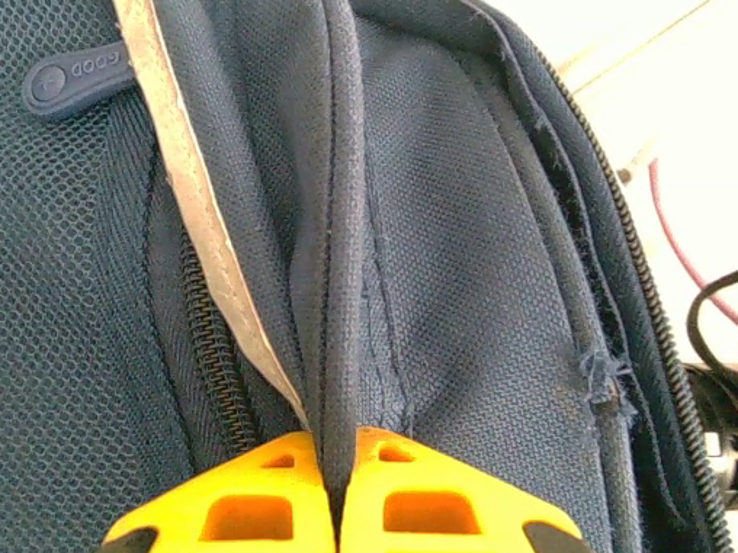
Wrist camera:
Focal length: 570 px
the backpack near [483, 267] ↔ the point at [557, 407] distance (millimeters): 31
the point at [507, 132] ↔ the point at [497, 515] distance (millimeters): 80
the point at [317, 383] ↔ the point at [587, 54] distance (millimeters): 907
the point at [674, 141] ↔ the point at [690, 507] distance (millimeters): 791
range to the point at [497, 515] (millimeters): 67
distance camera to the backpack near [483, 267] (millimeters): 118
